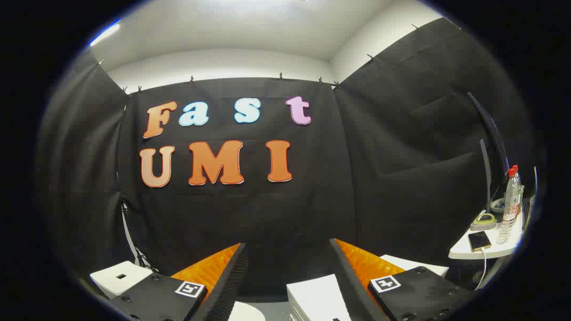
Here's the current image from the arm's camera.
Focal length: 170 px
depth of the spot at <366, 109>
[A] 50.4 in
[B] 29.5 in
[A] 50.4 in
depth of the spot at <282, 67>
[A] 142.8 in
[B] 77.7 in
[B] 77.7 in
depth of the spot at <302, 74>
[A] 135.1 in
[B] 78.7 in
[B] 78.7 in
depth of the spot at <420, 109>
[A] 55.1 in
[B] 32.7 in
[B] 32.7 in
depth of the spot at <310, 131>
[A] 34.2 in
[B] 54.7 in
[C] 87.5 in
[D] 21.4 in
[B] 54.7 in
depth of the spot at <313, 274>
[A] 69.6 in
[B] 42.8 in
[B] 42.8 in
